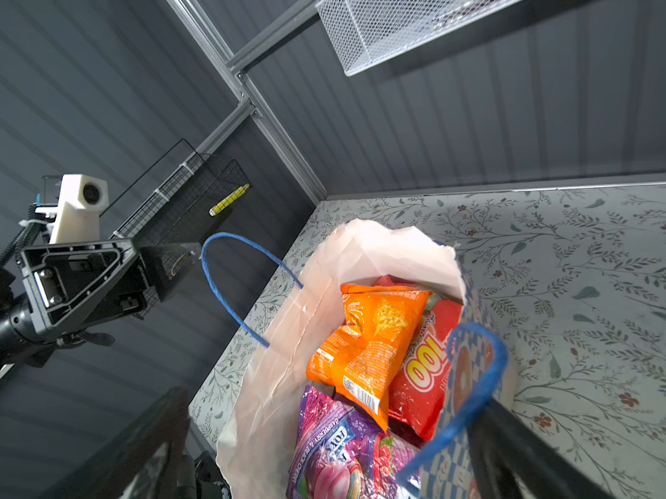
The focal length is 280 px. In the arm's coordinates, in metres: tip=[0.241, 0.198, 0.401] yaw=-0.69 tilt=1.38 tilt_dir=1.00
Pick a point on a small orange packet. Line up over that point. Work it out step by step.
Small orange packet: pixel (356, 362)
Where the gripper would land: below the picture
Offset right in the picture ≈ -0.060 m
Offset up in the picture ≈ 0.105 m
Picture right, in the arm's axes = (cos(yaw), sin(yaw)) = (cos(-0.69), sin(-0.69)) = (0.771, -0.637)
Picture up, in the arm's axes = (-sin(yaw), cos(yaw)) = (0.637, 0.771)
Move = offset right × picture right + offset up × picture up = -0.060 × (0.771, -0.637) + 0.105 × (0.637, 0.771) = (0.021, 0.119) m
Target = tip + move = (0.241, 0.198) + (0.021, 0.119) = (0.262, 0.317) m
Distance to move = √(0.021² + 0.119²) = 0.121 m
Lined up before the move (within 0.02 m)? 0.121 ≥ 0.02, so no
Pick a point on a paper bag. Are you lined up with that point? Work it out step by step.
Paper bag: pixel (364, 252)
Where the gripper would land: below the picture
Offset right in the picture ≈ -0.024 m
Offset up in the picture ≈ 0.220 m
Picture right, in the arm's axes = (cos(yaw), sin(yaw)) = (cos(-0.69), sin(-0.69)) = (0.771, -0.637)
Picture up, in the arm's axes = (-sin(yaw), cos(yaw)) = (0.637, 0.771)
Move = offset right × picture right + offset up × picture up = -0.024 × (0.771, -0.637) + 0.220 × (0.637, 0.771) = (0.122, 0.185) m
Target = tip + move = (0.241, 0.198) + (0.122, 0.185) = (0.363, 0.383) m
Distance to move = √(0.122² + 0.185²) = 0.222 m
Lined up (within 0.02 m)? 0.222 ≥ 0.02, so no
